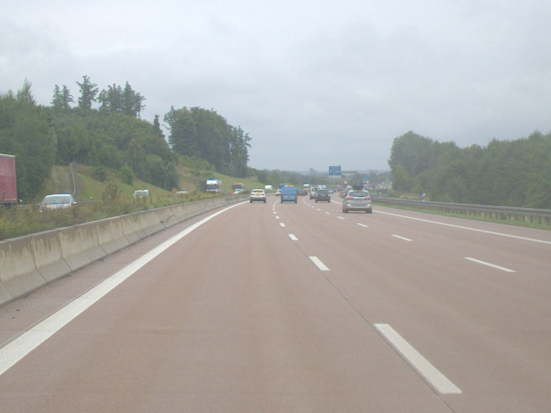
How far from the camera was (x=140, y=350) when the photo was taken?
579 inches

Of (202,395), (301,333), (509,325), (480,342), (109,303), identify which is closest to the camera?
(202,395)

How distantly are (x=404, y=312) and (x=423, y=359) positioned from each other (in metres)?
5.14

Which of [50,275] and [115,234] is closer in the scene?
[50,275]

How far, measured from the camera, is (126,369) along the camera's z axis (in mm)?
13254

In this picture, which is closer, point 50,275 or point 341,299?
point 341,299

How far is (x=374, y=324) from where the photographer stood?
17.6m

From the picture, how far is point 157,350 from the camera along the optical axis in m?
14.5

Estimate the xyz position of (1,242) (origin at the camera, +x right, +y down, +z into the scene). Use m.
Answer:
(-3.66, 0.48, 20.91)

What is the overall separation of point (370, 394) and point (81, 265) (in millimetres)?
16801

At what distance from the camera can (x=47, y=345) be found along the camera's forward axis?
591 inches

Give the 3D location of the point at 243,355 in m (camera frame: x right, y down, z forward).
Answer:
(-0.29, 1.35, 14.34)

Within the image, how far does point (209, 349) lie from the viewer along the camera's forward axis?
48.6 ft

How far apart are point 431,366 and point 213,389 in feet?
8.07

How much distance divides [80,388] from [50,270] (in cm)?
1236

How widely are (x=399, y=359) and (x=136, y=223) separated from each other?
27604 mm

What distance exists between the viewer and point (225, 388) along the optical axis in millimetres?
11935

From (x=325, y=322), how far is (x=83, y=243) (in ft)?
38.9

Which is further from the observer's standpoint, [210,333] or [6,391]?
[210,333]

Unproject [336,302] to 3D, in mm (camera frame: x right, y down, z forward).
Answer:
(808, 1262, 20899)

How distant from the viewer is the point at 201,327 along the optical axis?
17304 mm

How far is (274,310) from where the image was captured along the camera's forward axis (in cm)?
1952

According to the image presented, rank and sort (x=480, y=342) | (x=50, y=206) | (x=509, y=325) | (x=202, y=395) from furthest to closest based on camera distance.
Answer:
(x=50, y=206)
(x=509, y=325)
(x=480, y=342)
(x=202, y=395)
